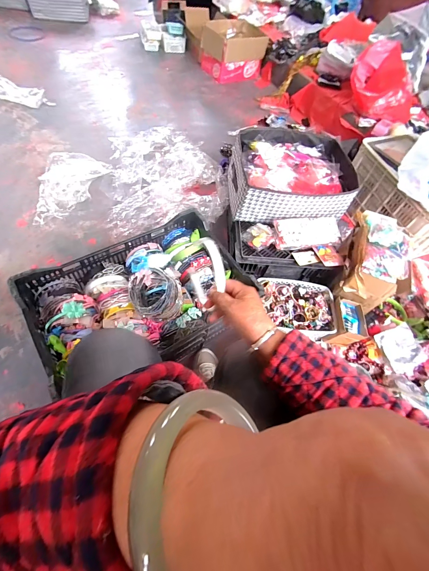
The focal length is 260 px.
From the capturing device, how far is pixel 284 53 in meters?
1.958

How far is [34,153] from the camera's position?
4.343 ft

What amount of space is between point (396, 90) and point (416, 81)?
58.7 cm

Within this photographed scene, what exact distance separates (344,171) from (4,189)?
56.49 inches

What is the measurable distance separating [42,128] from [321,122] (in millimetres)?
1723

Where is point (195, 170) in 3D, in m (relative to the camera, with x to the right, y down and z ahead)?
(-0.088, -0.532, 1.223)

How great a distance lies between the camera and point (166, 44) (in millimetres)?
2185

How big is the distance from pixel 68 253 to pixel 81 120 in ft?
3.212

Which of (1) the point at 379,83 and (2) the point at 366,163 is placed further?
(1) the point at 379,83

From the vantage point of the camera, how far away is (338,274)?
38.39 inches

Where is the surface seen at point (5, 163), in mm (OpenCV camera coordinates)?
(-1010, -589, 1276)

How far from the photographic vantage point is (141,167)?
1.215 meters

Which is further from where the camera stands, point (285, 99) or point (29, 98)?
point (285, 99)

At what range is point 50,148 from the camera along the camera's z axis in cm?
135.7

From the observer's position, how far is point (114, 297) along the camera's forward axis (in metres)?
0.790

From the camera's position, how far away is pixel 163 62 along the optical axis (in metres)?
2.144

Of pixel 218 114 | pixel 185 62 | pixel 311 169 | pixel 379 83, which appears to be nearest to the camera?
pixel 311 169

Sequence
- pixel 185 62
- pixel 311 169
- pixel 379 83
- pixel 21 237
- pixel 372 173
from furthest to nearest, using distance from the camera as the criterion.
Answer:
pixel 185 62 → pixel 379 83 → pixel 372 173 → pixel 21 237 → pixel 311 169

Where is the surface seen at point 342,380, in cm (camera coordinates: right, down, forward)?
(16.0, 11.8, 32.9)

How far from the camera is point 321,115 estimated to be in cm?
177.5

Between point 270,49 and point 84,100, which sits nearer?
point 84,100

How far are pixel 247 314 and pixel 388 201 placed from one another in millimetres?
1137

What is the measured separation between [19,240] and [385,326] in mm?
1488
